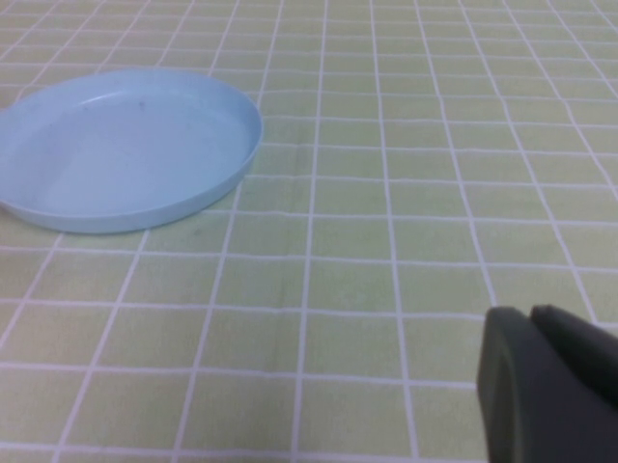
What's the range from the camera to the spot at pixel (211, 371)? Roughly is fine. About 27 cm
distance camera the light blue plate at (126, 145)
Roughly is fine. About 40 cm
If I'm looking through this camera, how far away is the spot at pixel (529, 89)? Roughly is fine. About 46 cm
